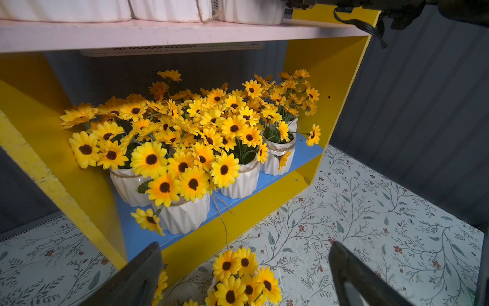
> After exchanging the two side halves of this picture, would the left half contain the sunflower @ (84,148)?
no
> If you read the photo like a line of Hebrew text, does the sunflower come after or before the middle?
after
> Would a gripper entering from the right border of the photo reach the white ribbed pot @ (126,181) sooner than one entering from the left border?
no
